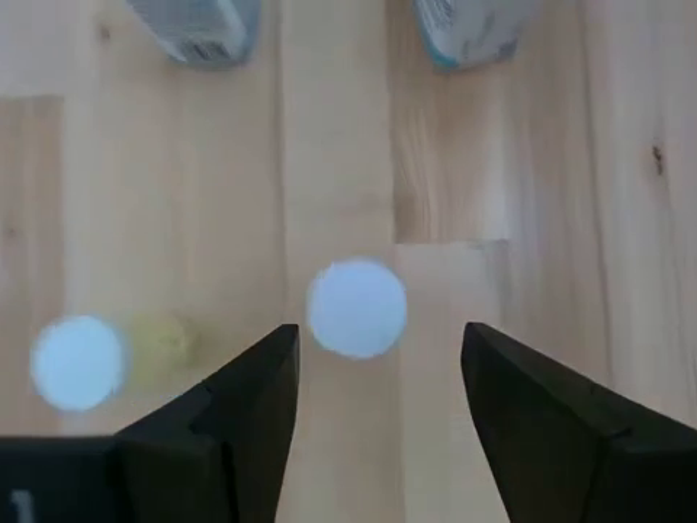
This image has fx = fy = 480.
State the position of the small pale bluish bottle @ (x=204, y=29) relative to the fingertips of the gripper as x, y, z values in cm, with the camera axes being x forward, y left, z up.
(5.8, 5.9, 10.2)
